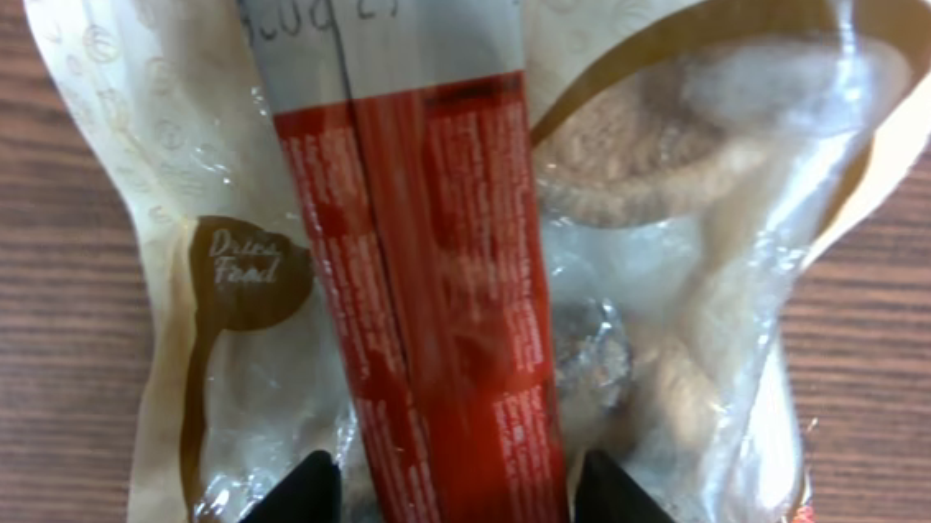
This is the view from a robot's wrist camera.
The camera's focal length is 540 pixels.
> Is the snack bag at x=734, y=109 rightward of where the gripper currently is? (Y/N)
Y
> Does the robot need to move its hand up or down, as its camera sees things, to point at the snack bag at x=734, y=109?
up
